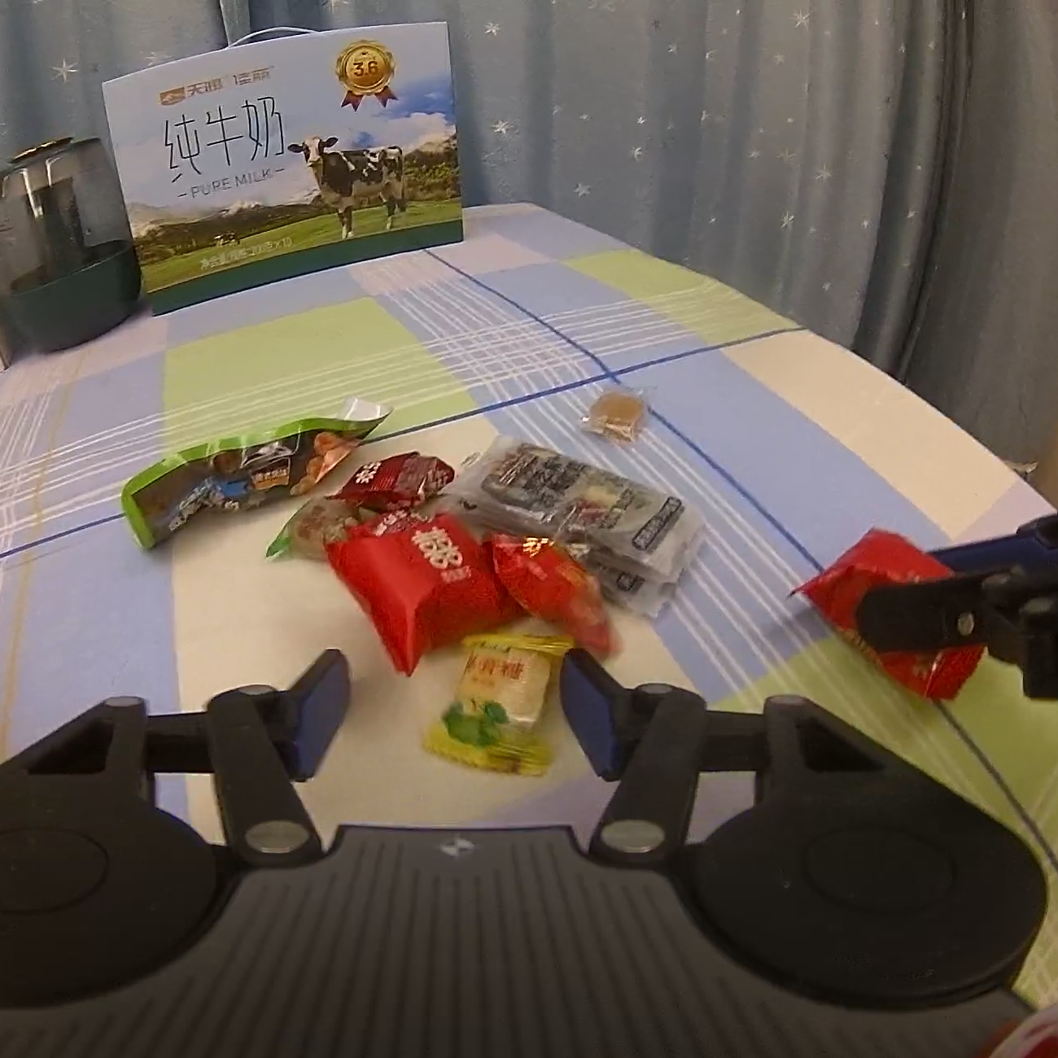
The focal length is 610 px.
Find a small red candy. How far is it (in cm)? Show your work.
Pixel: (549, 587)
Edges: (489, 545), (611, 625)
Apparent size = √((611 - 489)² + (625 - 545)²) = 146 px
Actual size ≈ 4.2 cm
Distance from the camera = focal length · actual size / apparent size = 610 · 4.2 / 146 = 17.5 cm
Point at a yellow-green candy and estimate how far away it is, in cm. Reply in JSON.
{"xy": [500, 705], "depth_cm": 15.1}
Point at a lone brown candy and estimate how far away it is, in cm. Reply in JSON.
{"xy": [618, 412], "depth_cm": 25.9}
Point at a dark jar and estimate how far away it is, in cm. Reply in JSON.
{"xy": [65, 245], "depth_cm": 36.2}
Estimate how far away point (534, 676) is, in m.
0.15
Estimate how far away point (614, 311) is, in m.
0.36
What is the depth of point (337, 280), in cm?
44.2
